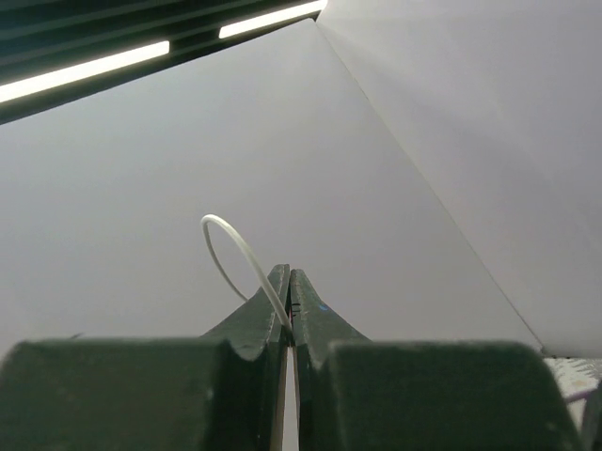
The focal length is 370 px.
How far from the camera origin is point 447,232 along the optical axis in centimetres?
87.7

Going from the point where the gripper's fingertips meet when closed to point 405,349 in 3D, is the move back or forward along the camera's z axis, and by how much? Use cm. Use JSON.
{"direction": "back", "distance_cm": 11.6}

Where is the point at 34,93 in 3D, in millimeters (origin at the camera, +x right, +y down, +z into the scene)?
(-1642, -859, 2308)

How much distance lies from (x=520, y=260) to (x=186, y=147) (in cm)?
74.8

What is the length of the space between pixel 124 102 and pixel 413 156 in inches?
25.62

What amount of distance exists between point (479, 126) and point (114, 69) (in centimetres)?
263.9

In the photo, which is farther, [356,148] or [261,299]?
[356,148]

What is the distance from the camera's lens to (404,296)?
0.786 m

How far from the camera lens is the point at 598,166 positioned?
60.6 centimetres

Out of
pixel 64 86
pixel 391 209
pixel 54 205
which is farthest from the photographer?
pixel 64 86

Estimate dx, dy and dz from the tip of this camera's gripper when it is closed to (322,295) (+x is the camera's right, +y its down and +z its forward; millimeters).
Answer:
(57, 113, 575)

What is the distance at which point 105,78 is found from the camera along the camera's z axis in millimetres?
2565

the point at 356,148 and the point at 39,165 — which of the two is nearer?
the point at 39,165

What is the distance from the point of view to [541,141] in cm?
65.7

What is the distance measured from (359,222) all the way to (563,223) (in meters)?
0.386

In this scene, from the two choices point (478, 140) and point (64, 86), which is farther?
point (64, 86)

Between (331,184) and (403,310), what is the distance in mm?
309

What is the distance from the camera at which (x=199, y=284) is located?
657 mm

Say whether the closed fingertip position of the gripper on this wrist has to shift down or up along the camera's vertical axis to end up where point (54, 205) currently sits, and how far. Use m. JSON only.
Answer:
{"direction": "up", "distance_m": 0.058}

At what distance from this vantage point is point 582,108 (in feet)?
1.923

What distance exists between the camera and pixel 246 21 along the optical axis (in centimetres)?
302.3

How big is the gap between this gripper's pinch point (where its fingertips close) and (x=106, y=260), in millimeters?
565

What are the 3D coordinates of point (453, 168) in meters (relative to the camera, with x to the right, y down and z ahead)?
(0.360, -0.135, 0.824)

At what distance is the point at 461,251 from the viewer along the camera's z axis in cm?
87.4

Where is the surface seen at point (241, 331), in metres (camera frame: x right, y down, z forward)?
(-0.012, 0.023, 0.082)

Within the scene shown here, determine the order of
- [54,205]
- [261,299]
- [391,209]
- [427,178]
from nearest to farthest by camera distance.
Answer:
[261,299] < [54,205] < [391,209] < [427,178]

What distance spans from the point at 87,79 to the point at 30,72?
349mm
